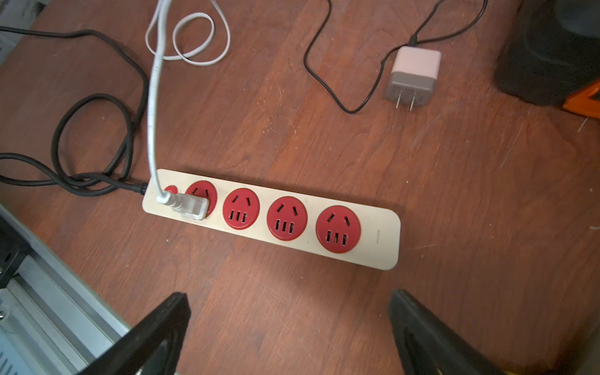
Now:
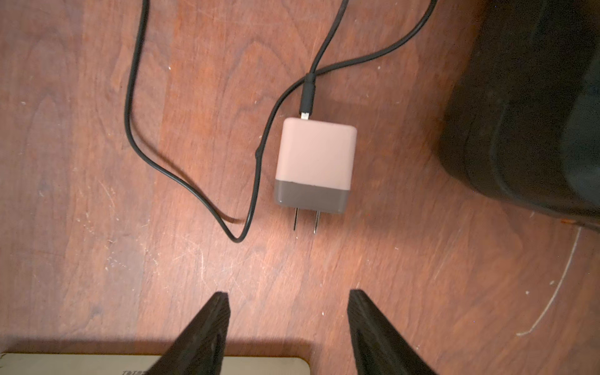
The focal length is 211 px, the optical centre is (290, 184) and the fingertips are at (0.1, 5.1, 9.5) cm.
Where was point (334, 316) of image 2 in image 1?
[416, 185]
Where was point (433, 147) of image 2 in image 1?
[491, 81]
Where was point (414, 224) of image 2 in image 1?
[480, 127]
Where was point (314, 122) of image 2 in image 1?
[416, 48]
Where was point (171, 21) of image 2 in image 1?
[338, 21]
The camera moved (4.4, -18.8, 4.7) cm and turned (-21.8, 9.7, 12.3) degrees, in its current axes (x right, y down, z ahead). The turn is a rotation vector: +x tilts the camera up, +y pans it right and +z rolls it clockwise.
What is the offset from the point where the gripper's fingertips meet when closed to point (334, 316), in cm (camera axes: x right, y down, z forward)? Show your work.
Match in image 1: (416, 185)
Lens distortion: small
Corrected for the turn = (416, 185) rotated by (21.8, -9.7, -12.3) degrees = (369, 80)
Parallax in y = 80 - 316 = -236 px
Pixels from centre = 80 - 184 = -104 px
Depth = (focal length × move down - pixels from centre × move ahead) / parallax = (211 × (-18.8) - (-104) × 4.7) / (-236) = (-3966.8 - (-488.8)) / (-236) = -3478 / (-236) = 14.7 cm
Right of the camera ≈ 3.1 cm
Down from the camera ≈ 8.6 cm
Offset = (right, down, depth) - fingertips = (3.1, 8.6, 14.7) - (0.1, 5.1, 9.5) = (3.0, 3.5, 5.2) cm
Would the fingertips close on that exact spot? no
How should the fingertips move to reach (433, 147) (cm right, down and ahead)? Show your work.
Match in image 1: (491, 81)
Lens distortion: small
Corrected for the turn = (491, 81) rotated by (21.8, -9.7, -12.3) degrees = (447, -71)
Parallax in y = -71 - 147 = -218 px
Pixels from centre = -71 - 184 = -255 px
Depth = (focal length × move down - pixels from centre × move ahead) / parallax = (211 × (-18.8) - (-255) × 4.7) / (-218) = (-3966.8 - (-1198.5)) / (-218) = -2768.3 / (-218) = 12.7 cm
Right of the camera = (x - centre x) × depth / focal length = (433 - 290) × 12.7 / 211 = 8.6 cm
Down from the camera = (y - centre y) × depth / focal length = (147 - 184) × 12.7 / 211 = -2.2 cm
Offset = (right, down, depth) - fingertips = (8.6, -2.2, 12.7) - (0.1, 5.1, 9.5) = (8.5, -7.3, 3.2) cm
Would the fingertips close on that exact spot? no
